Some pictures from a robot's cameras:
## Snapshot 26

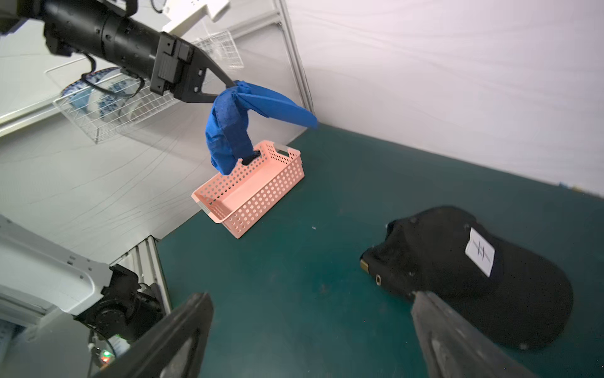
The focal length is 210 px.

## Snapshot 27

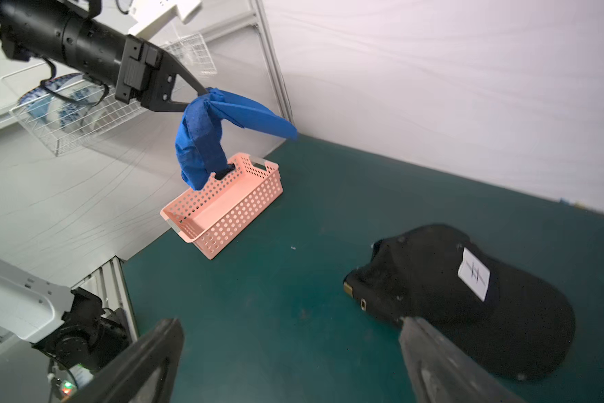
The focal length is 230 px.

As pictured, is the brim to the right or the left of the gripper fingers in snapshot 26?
right
